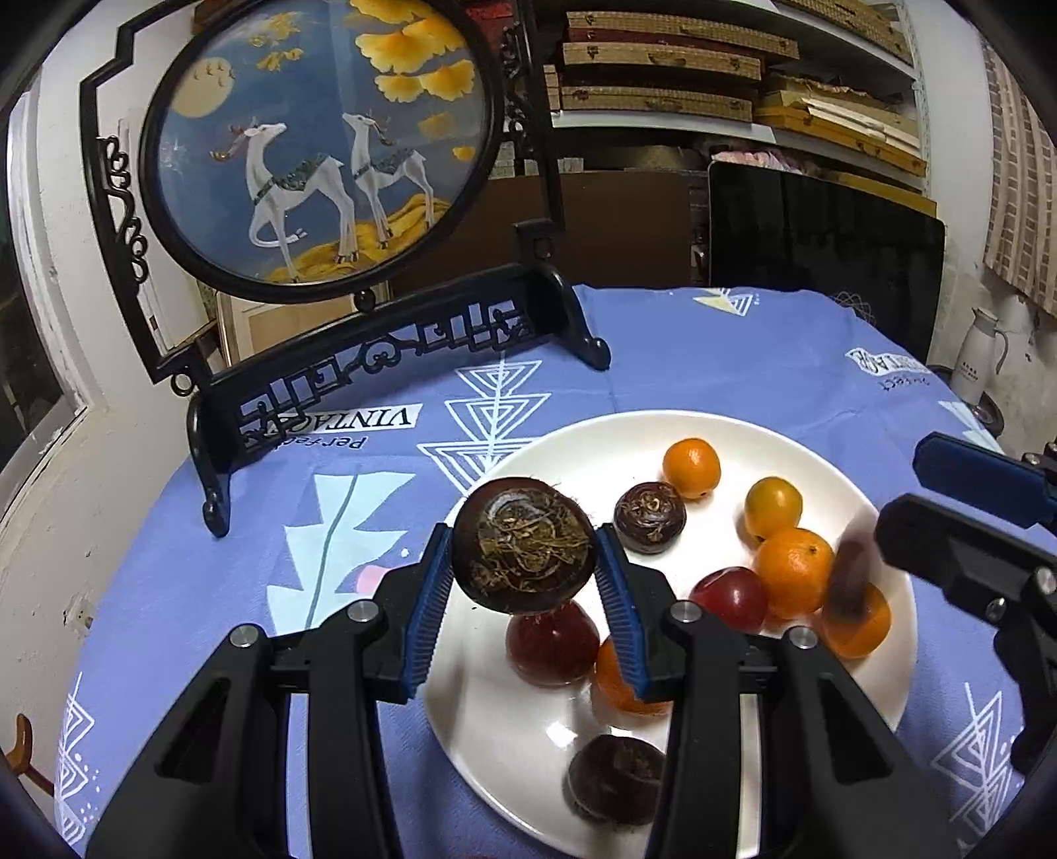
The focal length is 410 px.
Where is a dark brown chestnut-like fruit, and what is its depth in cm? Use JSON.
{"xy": [522, 541], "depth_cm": 10.3}
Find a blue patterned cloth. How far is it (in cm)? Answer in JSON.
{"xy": [347, 502], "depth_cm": 27.0}
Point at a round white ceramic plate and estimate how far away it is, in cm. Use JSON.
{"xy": [512, 738], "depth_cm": 13.4}
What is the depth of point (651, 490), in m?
0.213
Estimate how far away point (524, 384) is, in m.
0.372
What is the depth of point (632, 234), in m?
0.951
